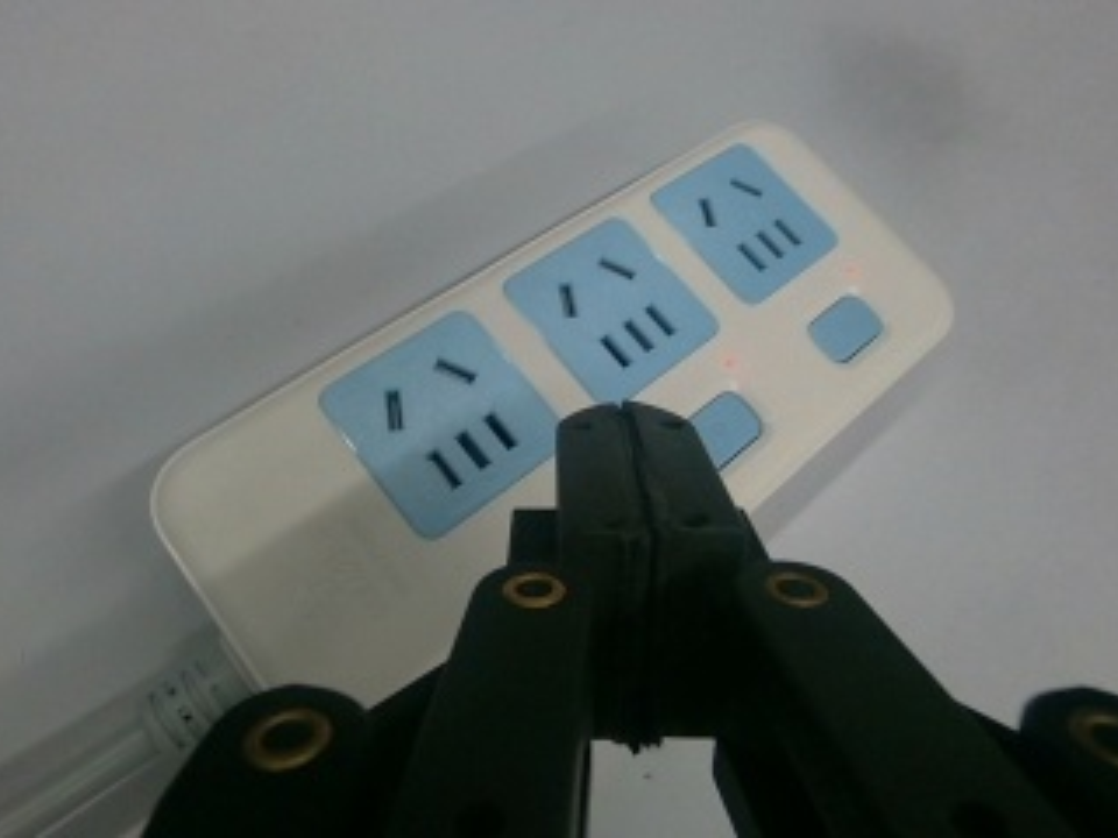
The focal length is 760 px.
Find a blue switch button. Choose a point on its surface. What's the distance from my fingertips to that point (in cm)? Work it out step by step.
Where the fingertips would meet: pixel (613, 469), depth: about 11.4 cm
Blue switch button: pixel (724, 427), depth: about 15.0 cm
Ahead = object depth - fingertip depth = 15.0 - 11.4 = 3.6 cm
Right of the fingertips: about 2.5 cm
Down from the fingertips: about -0.6 cm
Total distance = sqrt(ahead^2 + right^2 + down^2) = sqrt(3.6^2 + 2.5^2 + (-0.6)^2) = 4.4 cm
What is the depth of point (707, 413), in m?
0.150
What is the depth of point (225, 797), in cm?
5.1
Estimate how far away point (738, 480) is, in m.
0.147
